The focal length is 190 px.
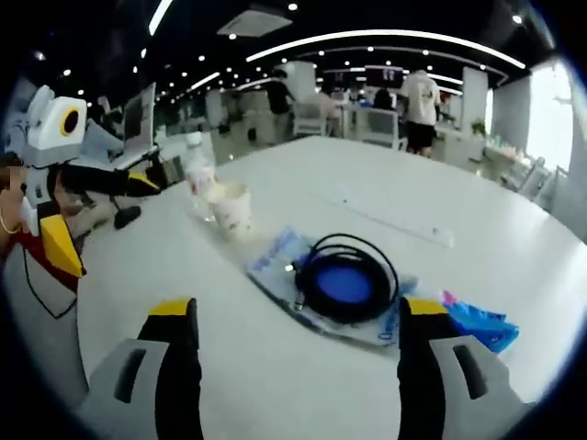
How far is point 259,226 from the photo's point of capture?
1.157ft

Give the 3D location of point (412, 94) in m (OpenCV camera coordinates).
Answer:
(1.397, -1.486, 1.628)

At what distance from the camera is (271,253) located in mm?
271

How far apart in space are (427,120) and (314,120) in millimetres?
1624

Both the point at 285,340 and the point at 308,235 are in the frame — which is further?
the point at 308,235

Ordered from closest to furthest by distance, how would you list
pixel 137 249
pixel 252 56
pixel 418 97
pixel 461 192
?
pixel 137 249 < pixel 461 192 < pixel 418 97 < pixel 252 56

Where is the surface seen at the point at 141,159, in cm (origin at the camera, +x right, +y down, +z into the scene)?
(-51.1, -19.9, 48.0)

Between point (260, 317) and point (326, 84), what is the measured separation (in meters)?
3.58

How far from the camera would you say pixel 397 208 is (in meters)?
0.37

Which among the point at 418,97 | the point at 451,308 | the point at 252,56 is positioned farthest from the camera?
the point at 252,56

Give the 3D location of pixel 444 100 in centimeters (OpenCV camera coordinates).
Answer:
(309.1, -244.7, 251.7)

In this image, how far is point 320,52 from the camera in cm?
308.2

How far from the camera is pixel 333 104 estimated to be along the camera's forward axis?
2.64 m

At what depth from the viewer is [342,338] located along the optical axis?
0.17 metres

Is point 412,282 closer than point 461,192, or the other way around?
point 412,282

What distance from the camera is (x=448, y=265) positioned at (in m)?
0.23

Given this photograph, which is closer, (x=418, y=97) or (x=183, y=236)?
(x=183, y=236)

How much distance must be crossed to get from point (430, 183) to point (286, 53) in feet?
14.90

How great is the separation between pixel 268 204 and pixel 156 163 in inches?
25.70

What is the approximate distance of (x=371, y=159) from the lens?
0.65 m

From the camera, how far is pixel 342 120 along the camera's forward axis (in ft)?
9.83

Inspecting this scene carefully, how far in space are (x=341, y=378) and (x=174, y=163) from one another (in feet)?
6.84

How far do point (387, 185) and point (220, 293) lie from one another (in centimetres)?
45.8
